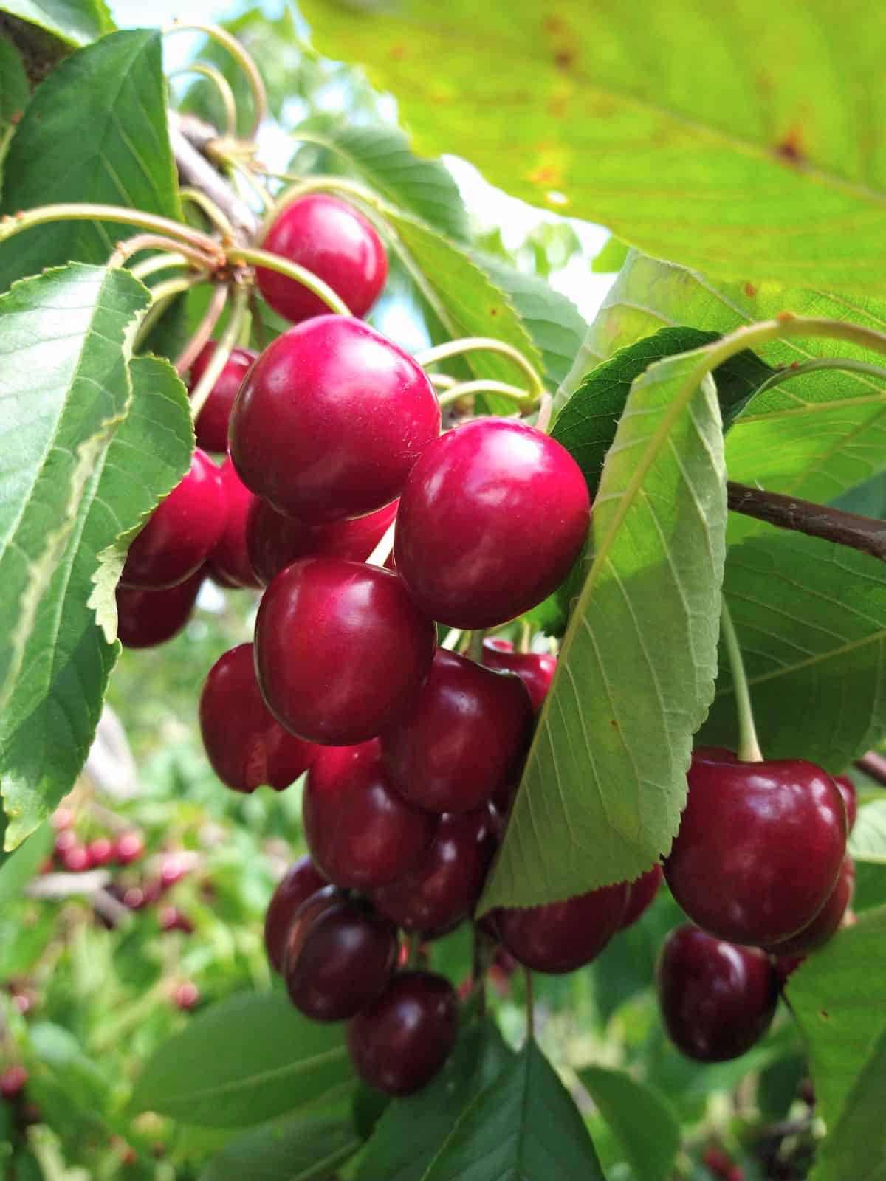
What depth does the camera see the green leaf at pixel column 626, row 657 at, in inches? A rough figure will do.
7
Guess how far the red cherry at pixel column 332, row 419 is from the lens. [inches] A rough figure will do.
7
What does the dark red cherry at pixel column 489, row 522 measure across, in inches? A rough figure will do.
1
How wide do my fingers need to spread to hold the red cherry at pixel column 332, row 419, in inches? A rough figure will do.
1
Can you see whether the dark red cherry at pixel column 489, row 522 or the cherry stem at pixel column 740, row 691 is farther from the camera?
cherry stem
